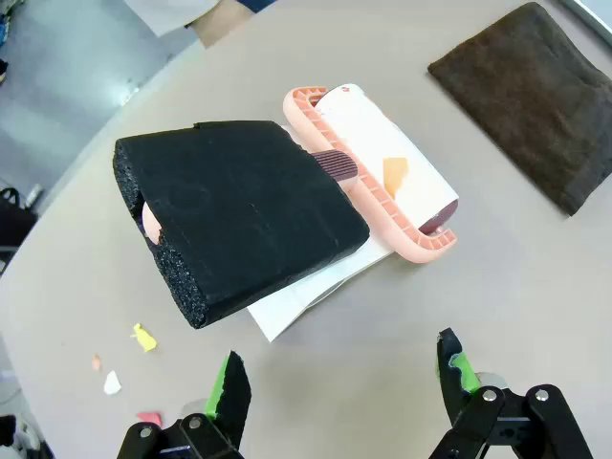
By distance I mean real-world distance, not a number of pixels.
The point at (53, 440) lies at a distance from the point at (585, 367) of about 21 inches.
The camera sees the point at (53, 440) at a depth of 10 inches.
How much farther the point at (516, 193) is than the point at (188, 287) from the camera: 5 inches.
